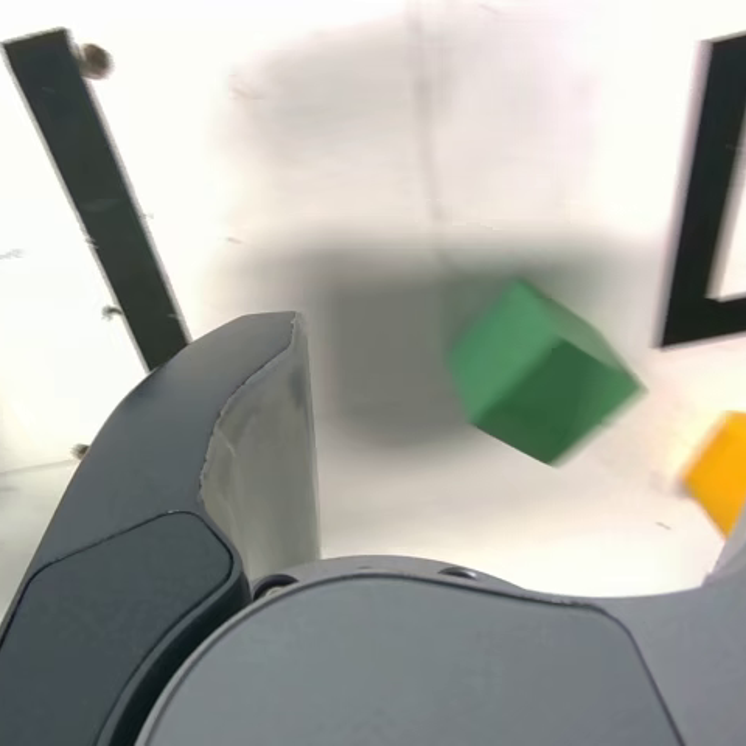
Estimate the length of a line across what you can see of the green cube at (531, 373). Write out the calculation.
True span ≈ 5.4 cm
Edge pixels: (479, 316), (588, 435)
Apparent span = √((588 − 479)² + (435 − 316)²) = 161 px
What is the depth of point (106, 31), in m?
0.162
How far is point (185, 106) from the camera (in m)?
0.174
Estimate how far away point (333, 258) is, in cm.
20.3
